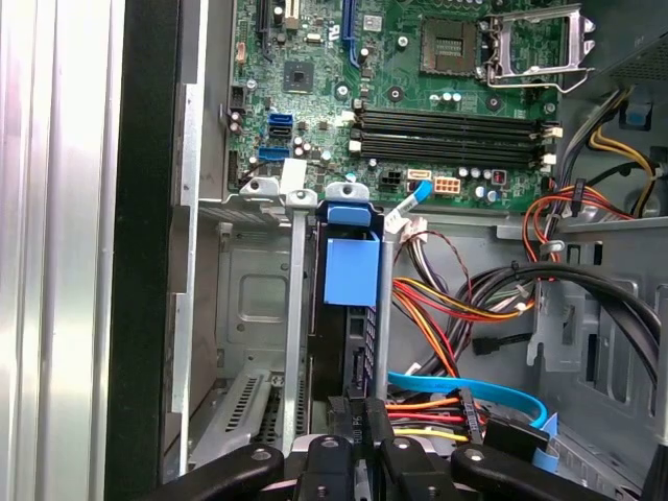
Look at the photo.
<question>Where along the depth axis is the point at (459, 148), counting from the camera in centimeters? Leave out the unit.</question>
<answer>30.5</answer>
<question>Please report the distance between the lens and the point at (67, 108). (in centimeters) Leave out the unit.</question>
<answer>31.0</answer>
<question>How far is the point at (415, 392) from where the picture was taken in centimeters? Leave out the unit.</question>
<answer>25.1</answer>
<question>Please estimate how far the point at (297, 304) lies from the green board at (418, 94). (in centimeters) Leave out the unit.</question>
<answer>21.4</answer>
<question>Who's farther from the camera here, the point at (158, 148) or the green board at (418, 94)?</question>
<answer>green board at (418, 94)</answer>
